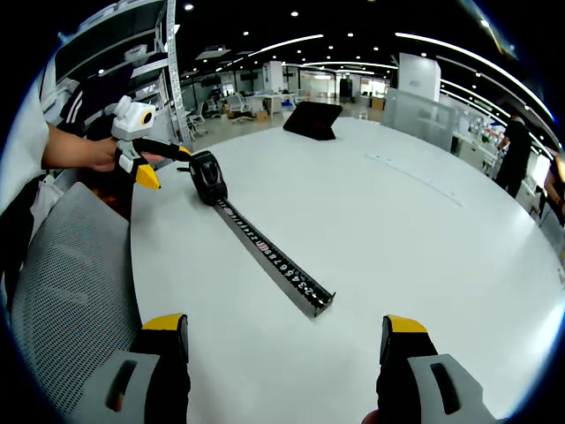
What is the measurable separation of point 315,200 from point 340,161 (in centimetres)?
17.8

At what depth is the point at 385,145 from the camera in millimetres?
527

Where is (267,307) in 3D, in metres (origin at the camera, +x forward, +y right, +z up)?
(0.173, -0.018, -0.083)

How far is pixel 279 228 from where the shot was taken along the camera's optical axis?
10.10 inches

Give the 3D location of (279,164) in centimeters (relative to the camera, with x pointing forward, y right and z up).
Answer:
(40.5, -1.3, 13.4)

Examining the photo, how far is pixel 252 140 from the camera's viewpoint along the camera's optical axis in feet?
1.860

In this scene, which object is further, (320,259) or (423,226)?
(423,226)

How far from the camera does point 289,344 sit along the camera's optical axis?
0.144 meters

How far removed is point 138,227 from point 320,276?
336 millimetres

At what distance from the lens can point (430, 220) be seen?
10.01 inches

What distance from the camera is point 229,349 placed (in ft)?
0.458

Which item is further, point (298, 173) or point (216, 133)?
point (216, 133)

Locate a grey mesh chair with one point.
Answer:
(71, 283)

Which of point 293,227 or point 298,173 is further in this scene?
point 298,173

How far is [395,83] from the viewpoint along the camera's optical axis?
3.687 metres

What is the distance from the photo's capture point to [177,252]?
9.06 inches

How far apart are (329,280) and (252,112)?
4.744m

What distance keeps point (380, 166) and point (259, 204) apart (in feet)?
1.018
